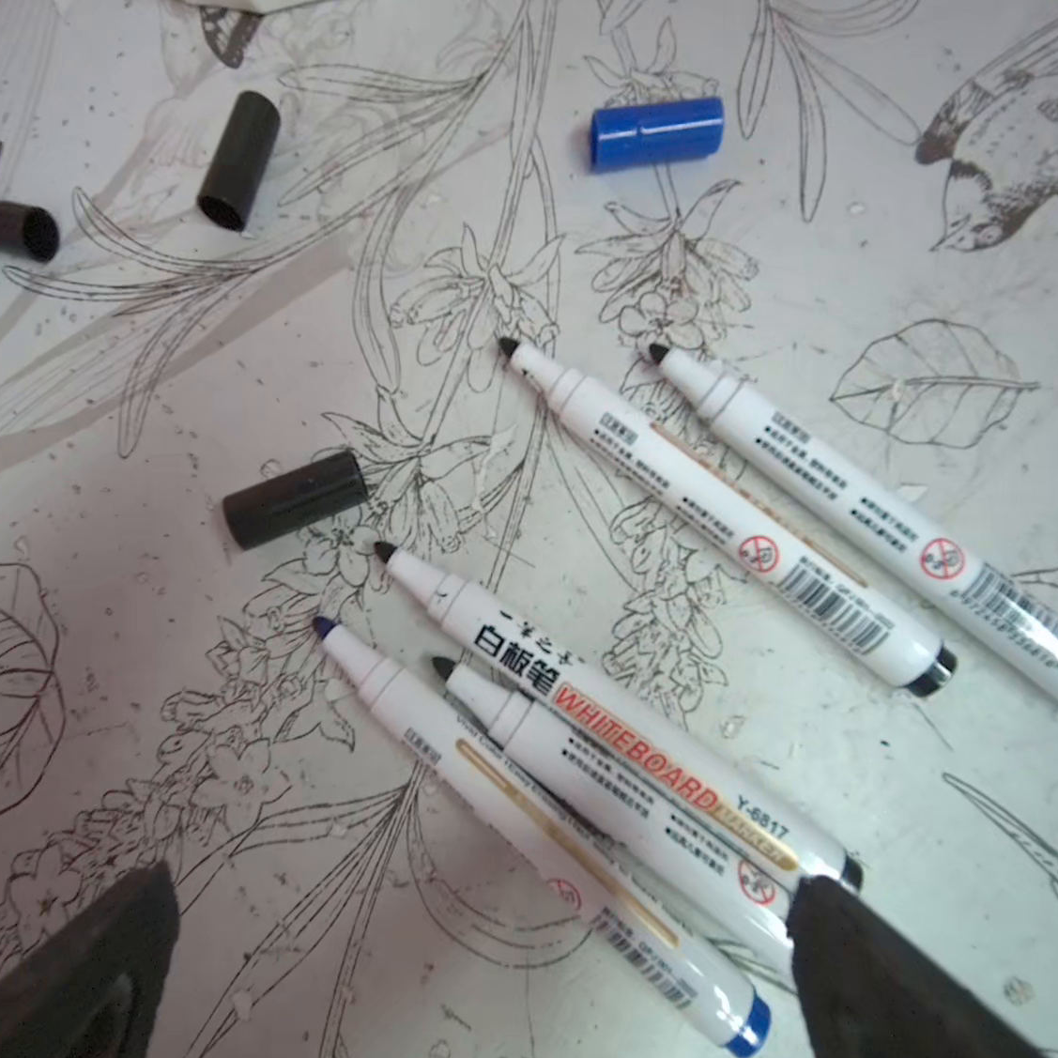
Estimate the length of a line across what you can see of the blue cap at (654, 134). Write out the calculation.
True span ≈ 3.6 cm
Edges: (590, 141), (723, 127)
Span in the image = sqrt((723 - 590)^2 + (141 - 127)^2) = 134 px
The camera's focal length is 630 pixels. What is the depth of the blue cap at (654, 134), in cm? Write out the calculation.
Depth = focal length * true span / span in the image = 630 * 3.6 / 134 = 16.9 cm
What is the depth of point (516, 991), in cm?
14.4
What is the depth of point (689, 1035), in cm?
14.0
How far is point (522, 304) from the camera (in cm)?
17.6
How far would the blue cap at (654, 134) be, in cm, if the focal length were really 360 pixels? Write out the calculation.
Depth = focal length * true span / span in the image = 360 * 3.6 / 134 = 9.7 cm
